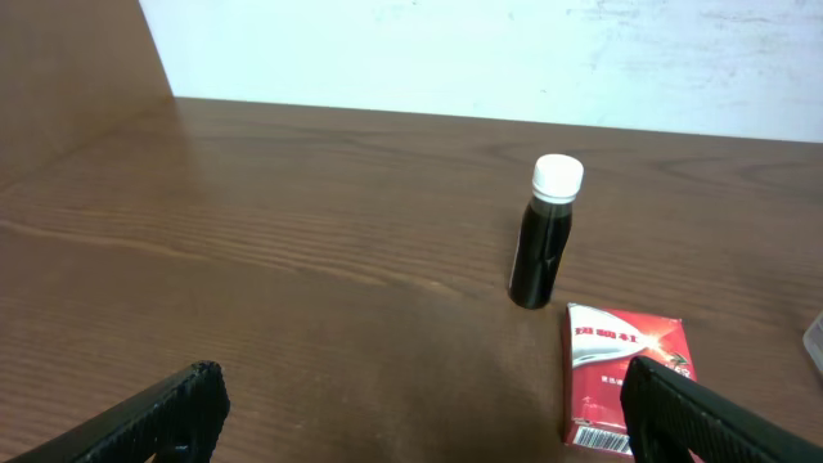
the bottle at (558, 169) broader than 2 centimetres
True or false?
True.
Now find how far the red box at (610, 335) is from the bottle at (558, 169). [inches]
Around 4.2 inches, point to point.
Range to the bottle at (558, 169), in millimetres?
Around 253 millimetres.
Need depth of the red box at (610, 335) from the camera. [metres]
That's 0.257 metres.
